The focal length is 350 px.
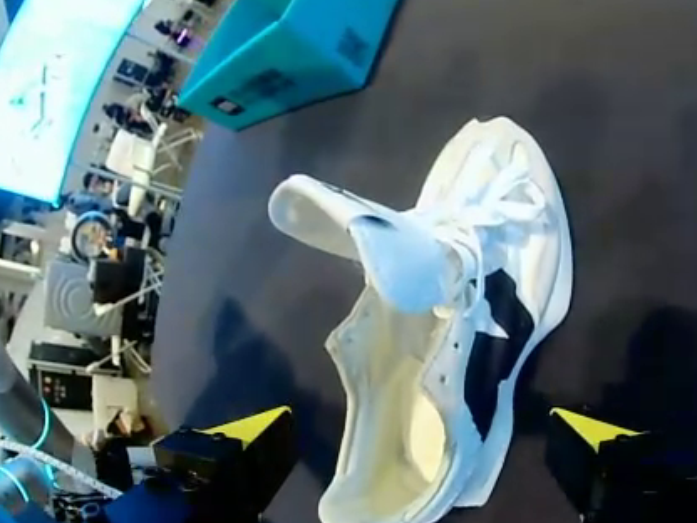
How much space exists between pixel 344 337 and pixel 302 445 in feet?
0.791

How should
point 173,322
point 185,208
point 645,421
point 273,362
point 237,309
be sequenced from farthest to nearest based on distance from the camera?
point 185,208 > point 173,322 > point 237,309 > point 273,362 > point 645,421

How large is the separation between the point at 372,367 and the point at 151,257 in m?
2.907

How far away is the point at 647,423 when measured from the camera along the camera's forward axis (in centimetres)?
14.4

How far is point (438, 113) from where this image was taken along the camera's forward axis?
0.313 metres

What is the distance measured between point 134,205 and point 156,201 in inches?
29.16

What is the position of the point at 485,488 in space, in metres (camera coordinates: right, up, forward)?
(0.090, -0.161, 0.198)

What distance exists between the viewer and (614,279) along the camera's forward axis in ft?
0.596

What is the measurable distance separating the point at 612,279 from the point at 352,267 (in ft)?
0.762

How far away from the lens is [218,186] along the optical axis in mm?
643

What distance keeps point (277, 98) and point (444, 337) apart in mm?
453

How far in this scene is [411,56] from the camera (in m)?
0.358

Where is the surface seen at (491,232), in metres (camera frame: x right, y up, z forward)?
(0.074, 0.016, 0.172)

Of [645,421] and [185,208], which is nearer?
[645,421]

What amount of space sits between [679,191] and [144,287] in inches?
113.45

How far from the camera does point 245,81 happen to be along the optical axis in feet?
1.442

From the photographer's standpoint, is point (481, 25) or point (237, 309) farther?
point (237, 309)

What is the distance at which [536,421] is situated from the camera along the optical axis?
19.8 centimetres

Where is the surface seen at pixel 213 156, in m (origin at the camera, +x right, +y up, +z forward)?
(-0.301, 0.226, 0.710)

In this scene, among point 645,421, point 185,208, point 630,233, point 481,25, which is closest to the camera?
point 645,421

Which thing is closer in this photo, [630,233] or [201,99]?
[630,233]

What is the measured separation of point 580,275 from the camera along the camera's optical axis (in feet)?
0.652

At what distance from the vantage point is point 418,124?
327mm
